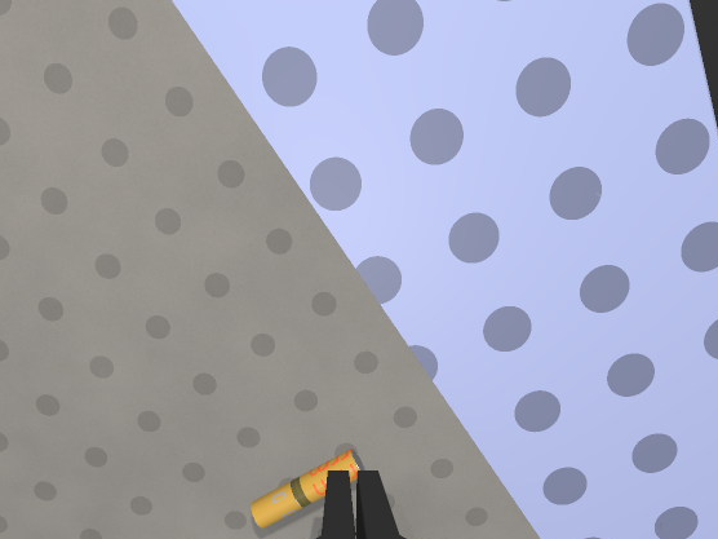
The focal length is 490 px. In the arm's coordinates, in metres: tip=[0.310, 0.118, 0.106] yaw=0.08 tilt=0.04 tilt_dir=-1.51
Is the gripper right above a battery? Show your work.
Battery: at (302, 490)
Going straight down, the gripper lands at: (348, 462)
Offset right in the image ≈ -0.016 m
Offset up in the image ≈ -0.012 m
Image right, in the arm's axes = (cos(yaw), sin(yaw)) = (cos(0.08), sin(0.08)) = (0.997, 0.080)
Image up, in the arm's axes = (-sin(yaw), cos(yaw)) = (-0.080, 0.997)
Move = offset right · image right + offset up · image up = -0.016 · (0.997, 0.080) + (-0.012) · (-0.080, 0.997) = (-0.015, -0.013) m
New position = tip + move = (0.310, 0.118) + (-0.015, -0.013) = (0.295, 0.105) m
Length of the move = √((-0.015)² + (-0.013)²) = 0.01985 m
Lined up (within 0.02 m)? 0.01985 < 0.02, so yes
